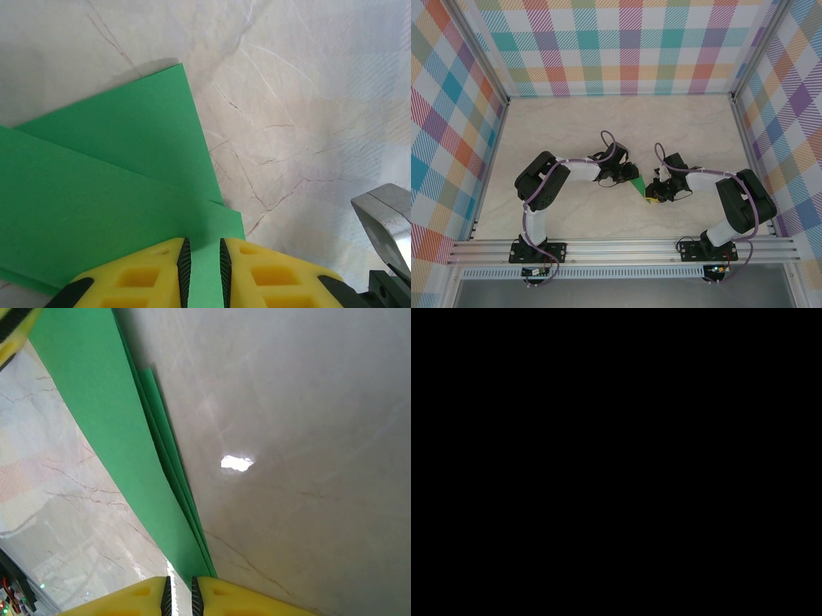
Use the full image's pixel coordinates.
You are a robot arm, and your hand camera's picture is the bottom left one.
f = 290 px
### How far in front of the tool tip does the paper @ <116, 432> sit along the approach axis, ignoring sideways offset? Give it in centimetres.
1.5 centimetres

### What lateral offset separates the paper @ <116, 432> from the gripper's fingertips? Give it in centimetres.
left by 2.0 centimetres

